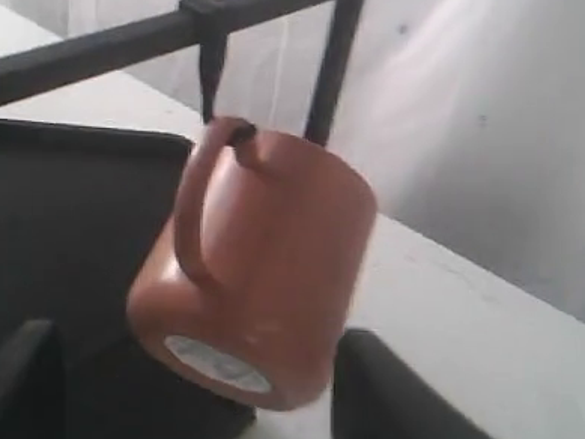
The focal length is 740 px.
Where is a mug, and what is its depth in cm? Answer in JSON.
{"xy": [238, 304], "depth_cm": 28.2}
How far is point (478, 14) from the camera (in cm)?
69.8
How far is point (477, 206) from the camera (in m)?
0.76
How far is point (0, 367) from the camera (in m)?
0.10
